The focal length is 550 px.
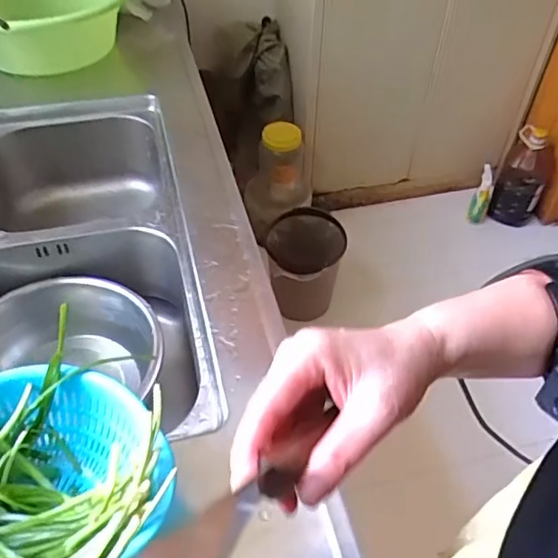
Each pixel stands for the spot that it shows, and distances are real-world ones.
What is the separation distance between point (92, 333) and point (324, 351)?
2.064ft

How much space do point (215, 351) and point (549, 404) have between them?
1.263ft

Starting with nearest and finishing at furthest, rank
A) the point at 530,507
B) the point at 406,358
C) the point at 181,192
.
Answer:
1. the point at 406,358
2. the point at 530,507
3. the point at 181,192

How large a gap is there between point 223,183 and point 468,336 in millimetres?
573

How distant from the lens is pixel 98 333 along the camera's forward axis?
2.758ft

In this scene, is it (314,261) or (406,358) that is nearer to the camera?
(406,358)

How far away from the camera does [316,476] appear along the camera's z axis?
0.902 feet

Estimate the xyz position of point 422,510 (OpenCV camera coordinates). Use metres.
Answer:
(0.238, 0.385, 0.912)

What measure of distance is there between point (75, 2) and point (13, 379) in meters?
0.927

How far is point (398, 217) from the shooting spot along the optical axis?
6.014ft

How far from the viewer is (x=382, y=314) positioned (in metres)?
1.858

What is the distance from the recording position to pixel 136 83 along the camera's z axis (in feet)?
3.920

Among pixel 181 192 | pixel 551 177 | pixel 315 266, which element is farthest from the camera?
pixel 551 177

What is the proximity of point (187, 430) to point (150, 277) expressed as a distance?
1.121 ft

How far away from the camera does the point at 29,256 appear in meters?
0.793

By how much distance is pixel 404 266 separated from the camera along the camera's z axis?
187.8 centimetres

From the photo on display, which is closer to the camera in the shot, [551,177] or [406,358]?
[406,358]

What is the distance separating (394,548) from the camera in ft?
2.921

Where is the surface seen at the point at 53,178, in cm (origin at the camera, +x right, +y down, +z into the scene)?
(-43.3, -19.3, 105.5)

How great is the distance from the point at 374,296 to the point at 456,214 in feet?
1.279

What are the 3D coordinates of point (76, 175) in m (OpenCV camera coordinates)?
(-0.390, -0.199, 1.056)

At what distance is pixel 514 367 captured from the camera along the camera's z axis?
0.349 meters

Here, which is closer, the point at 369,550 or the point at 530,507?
the point at 530,507
